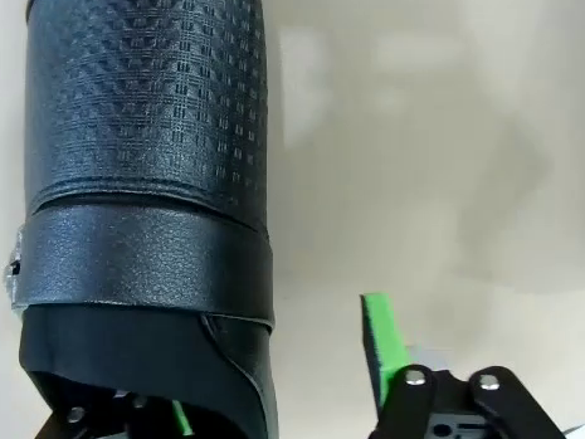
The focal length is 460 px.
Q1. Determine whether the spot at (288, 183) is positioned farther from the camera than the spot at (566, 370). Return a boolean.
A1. False

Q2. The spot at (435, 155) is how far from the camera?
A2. 175 millimeters.

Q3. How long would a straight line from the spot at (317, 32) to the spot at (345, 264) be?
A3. 95 millimeters.

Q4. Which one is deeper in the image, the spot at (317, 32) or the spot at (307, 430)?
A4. The spot at (307, 430).

